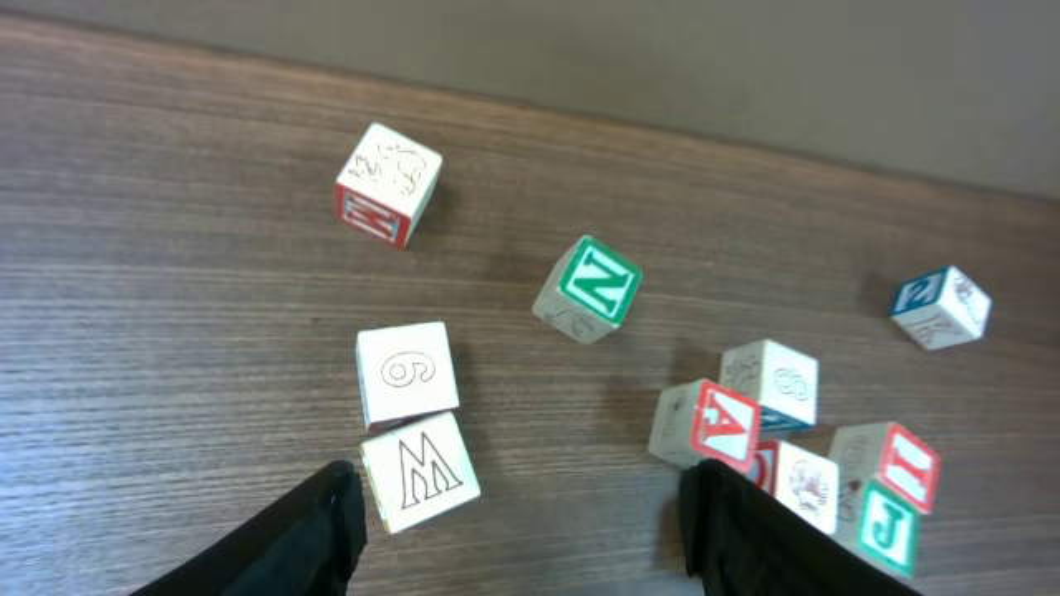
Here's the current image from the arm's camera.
Input: If x runs from the photo's left edge rightward, is the blue-faced wooden cube at (939, 312)'s x minus the pale wooden cube at (418, 462)'s x negative?
Output: no
Input: In a depth image where larger numbers mean farther from the camera, which would have the smaller value, the pale wooden cube at (418, 462) or the blue-faced wooden cube at (939, 312)?
Output: the pale wooden cube
Input: If x-coordinates increased from the right edge toward the left edge, would the pale wooden cube at (418, 462) have a higher x-coordinate than the blue-faced wooden cube at (939, 312)?
Output: yes
